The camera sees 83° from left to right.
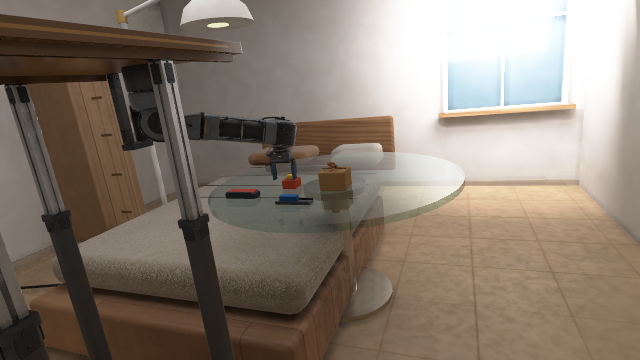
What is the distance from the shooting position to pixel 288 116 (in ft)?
15.00

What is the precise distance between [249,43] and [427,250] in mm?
3308

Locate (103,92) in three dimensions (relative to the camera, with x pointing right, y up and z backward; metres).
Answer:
(-2.041, 0.825, -3.407)

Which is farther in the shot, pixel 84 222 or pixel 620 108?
pixel 84 222

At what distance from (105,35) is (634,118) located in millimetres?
3147

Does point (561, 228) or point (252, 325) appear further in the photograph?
point (561, 228)

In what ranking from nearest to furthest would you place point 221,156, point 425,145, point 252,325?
1. point 252,325
2. point 425,145
3. point 221,156

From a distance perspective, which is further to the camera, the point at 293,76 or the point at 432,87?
the point at 293,76

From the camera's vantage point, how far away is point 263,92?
181.11 inches

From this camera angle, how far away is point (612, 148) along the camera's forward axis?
9.343 feet

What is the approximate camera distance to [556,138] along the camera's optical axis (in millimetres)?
3630

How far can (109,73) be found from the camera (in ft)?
3.95

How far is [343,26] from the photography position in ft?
13.25

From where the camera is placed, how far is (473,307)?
1.99 metres

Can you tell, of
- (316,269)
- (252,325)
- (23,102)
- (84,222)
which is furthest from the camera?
(84,222)

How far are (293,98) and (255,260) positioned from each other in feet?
10.16

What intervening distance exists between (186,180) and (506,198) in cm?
343.0

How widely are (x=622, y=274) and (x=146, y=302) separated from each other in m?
2.68

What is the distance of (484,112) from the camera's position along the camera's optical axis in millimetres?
3668

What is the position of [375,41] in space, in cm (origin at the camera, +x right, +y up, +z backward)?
(60.9, 152.0, -396.6)

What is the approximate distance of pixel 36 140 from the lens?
1.02 metres

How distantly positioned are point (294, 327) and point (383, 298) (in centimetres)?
76.1

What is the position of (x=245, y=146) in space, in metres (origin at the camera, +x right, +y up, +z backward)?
(-1.013, 0.456, -4.916)
